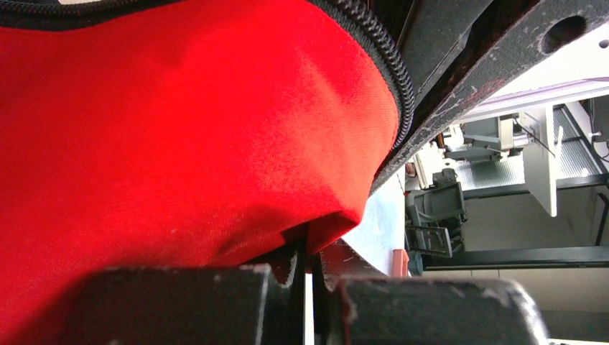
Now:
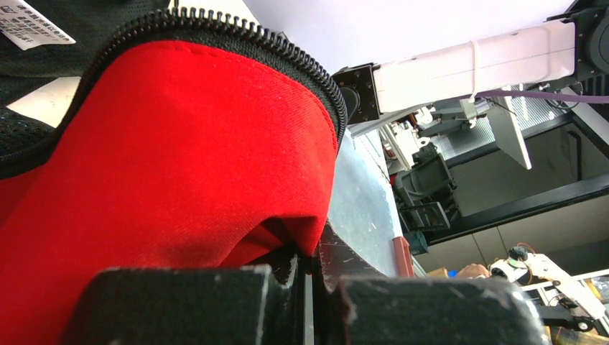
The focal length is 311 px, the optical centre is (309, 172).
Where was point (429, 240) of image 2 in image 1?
[426, 265]
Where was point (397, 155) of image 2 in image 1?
[417, 171]
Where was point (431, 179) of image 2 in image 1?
[443, 205]
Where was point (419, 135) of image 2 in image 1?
[444, 155]
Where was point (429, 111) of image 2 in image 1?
[462, 134]
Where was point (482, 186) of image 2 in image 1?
[494, 226]
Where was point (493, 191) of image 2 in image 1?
[503, 234]
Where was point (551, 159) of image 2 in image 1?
[573, 217]
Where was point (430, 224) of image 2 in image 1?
[431, 249]
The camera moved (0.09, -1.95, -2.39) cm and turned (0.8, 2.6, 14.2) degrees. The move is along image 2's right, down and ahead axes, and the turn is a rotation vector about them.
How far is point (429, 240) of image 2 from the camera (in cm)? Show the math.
In image 1: (426, 265)
Lens distortion: small
Without the rotation = (426, 265) rotated by (-0.8, -2.6, -14.2) degrees = (430, 239)
Shift in x = 430 - 429 = 1 px, too small to triangulate
Depth ≈ 449.0 cm
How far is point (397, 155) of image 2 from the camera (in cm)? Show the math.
In image 1: (417, 171)
Lens distortion: small
Without the rotation = (417, 171) rotated by (-0.8, -2.6, -14.2) degrees = (399, 151)
Shift in y = 151 - 155 = -4 px, too small to triangulate
Depth ≈ 140.2 cm
